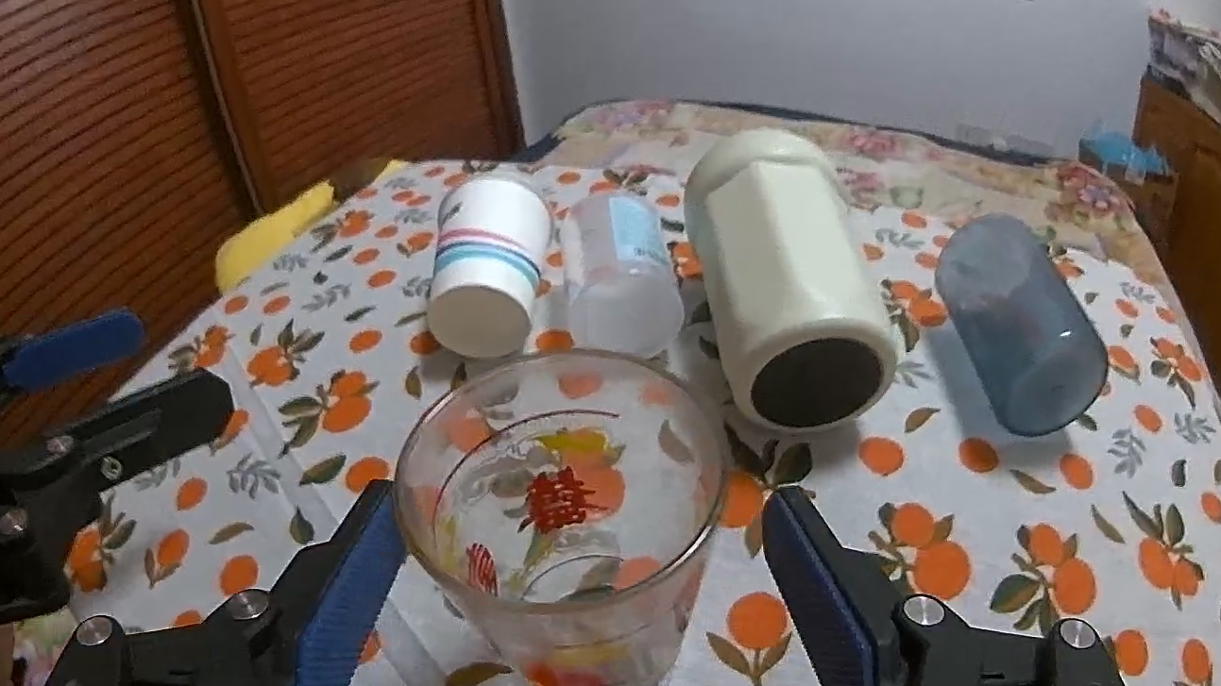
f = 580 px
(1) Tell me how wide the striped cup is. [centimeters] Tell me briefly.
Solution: From the image, the width of the striped cup is estimated at 5.4 cm.
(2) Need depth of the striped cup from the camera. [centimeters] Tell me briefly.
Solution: In this image, the depth of the striped cup is roughly 27.1 cm.
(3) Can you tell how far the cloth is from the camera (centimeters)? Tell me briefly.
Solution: Measured from the camera, the cloth is 16.7 cm away.
